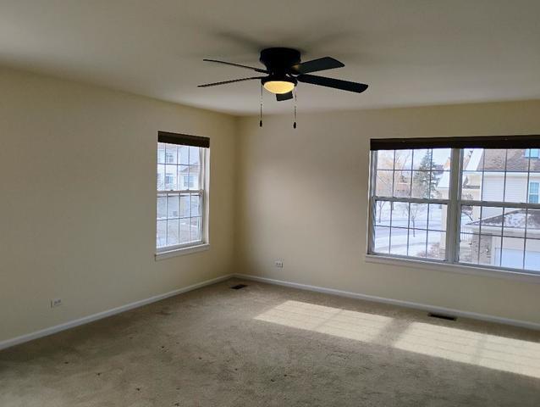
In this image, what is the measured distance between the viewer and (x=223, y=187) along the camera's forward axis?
6.23 meters

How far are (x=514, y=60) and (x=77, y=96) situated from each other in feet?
12.1

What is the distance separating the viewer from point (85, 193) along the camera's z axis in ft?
14.1

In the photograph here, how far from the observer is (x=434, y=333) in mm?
4316

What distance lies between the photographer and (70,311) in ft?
13.9

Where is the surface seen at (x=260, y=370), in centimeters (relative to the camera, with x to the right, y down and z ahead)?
(-8, 130, 342)

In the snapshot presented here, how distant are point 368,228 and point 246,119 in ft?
7.55

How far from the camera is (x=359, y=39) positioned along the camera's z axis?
270 centimetres

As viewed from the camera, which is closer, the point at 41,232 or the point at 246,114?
the point at 41,232

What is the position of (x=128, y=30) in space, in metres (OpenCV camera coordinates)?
(-0.85, -1.03, 2.65)

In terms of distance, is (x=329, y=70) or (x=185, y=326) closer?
(x=329, y=70)

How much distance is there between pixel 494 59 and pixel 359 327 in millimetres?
2722

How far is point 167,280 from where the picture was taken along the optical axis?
17.5 ft

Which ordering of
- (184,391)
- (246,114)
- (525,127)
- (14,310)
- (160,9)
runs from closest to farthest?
(160,9) < (184,391) < (14,310) < (525,127) < (246,114)

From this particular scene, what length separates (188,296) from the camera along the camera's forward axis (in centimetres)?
540

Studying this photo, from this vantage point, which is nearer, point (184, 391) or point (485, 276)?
point (184, 391)

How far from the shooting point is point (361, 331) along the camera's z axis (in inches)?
171

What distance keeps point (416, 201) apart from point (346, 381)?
261cm

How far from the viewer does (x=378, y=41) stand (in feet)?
8.93

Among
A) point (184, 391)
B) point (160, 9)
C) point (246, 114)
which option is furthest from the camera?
point (246, 114)

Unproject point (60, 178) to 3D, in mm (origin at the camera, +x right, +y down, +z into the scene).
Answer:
(-1931, -230, 4066)

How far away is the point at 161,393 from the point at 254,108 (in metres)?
3.50

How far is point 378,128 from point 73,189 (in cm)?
345
